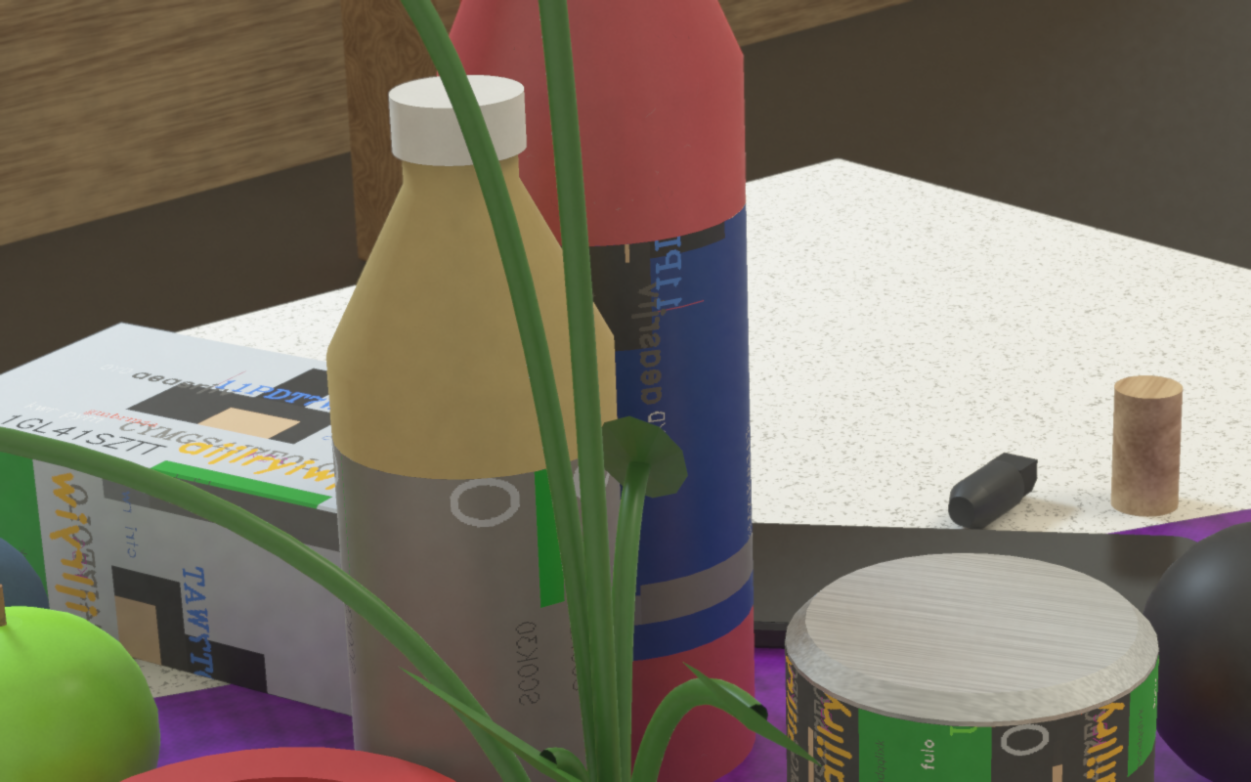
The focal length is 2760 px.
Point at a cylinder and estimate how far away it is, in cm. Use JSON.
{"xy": [1146, 446], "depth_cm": 87.0}
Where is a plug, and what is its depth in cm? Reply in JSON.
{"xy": [992, 491], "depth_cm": 86.7}
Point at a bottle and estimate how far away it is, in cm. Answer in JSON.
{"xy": [456, 453], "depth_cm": 60.7}
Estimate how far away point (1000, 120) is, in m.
4.126
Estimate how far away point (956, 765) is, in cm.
52.2
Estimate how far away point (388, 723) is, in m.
0.640
